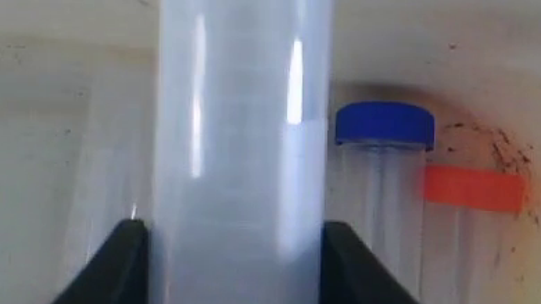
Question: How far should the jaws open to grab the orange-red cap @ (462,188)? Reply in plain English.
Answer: Looks like 0.5 inches.

